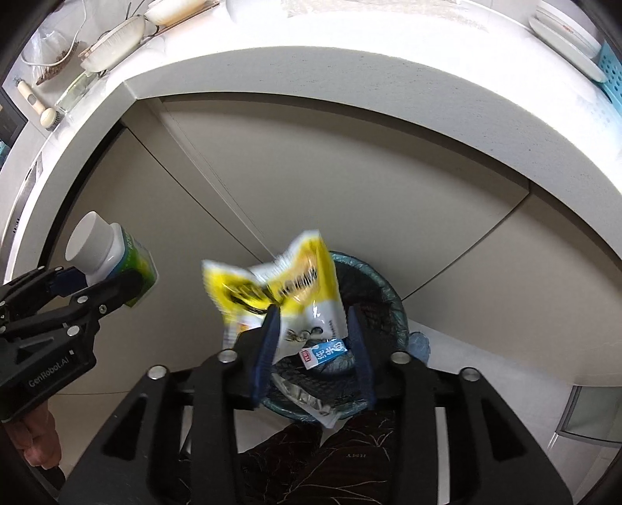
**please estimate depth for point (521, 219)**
Close to 5.3 in.

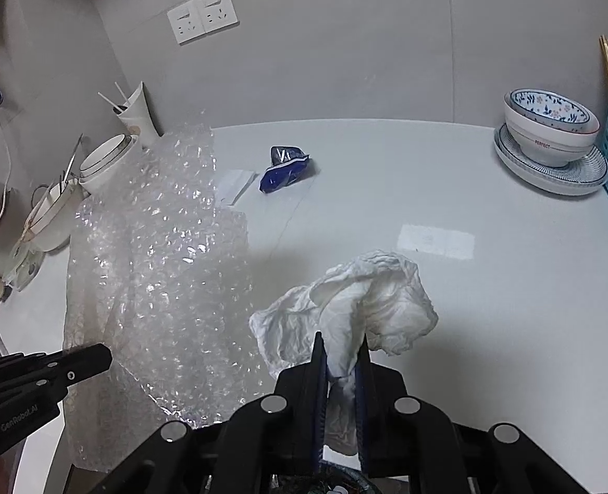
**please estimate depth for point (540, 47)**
Close to 12.6 in.

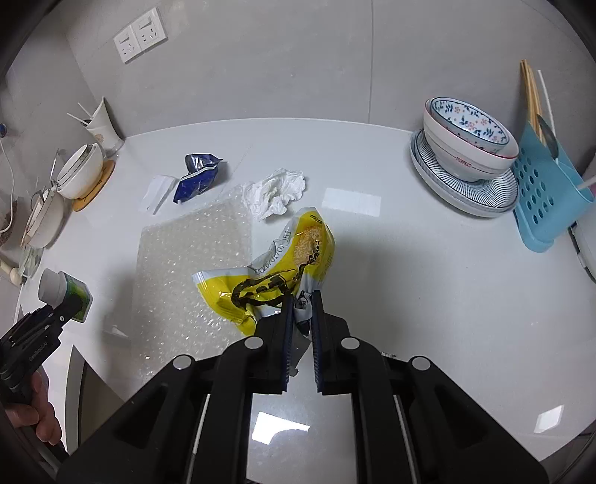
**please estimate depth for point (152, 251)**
Close to 11.1 in.

